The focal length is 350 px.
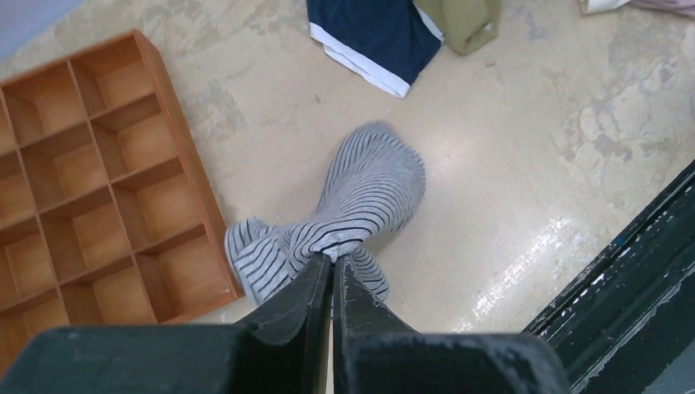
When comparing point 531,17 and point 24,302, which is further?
point 531,17

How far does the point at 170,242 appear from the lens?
39.6cm

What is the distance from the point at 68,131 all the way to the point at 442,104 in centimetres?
45.4

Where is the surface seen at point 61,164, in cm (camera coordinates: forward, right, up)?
(44.4, -36.9, 4.3)

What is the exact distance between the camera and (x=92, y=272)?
380mm

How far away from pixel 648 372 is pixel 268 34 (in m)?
0.605

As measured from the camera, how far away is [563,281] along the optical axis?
409 millimetres

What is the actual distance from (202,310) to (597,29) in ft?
1.957

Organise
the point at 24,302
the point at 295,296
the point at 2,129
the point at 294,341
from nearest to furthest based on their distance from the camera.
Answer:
the point at 294,341 < the point at 295,296 < the point at 24,302 < the point at 2,129

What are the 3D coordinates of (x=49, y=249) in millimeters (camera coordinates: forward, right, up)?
(382, -331, -55)

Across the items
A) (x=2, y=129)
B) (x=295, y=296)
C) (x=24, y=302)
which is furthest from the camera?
(x=2, y=129)

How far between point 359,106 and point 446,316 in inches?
10.84

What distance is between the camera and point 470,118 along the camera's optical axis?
445 mm

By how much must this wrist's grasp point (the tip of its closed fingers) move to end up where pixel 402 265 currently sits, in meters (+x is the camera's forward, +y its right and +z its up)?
(0.268, 0.067, -0.054)

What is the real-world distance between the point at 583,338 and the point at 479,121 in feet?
0.912

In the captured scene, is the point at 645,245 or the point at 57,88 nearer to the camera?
the point at 645,245

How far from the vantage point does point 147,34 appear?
0.478m

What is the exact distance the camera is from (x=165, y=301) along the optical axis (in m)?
0.395

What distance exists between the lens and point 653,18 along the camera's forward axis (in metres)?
0.463

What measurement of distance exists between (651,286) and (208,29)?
25.07 inches

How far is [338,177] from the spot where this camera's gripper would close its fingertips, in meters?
0.273

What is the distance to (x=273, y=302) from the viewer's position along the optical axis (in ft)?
0.291

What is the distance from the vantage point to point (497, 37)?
46.4 cm

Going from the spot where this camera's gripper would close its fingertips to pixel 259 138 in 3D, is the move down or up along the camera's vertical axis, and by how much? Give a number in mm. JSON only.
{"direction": "up", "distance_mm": 100}

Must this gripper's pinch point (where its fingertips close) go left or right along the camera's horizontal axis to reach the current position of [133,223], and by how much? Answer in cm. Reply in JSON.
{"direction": "left", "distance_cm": 24.1}

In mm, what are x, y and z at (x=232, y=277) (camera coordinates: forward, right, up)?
(375, -127, -84)
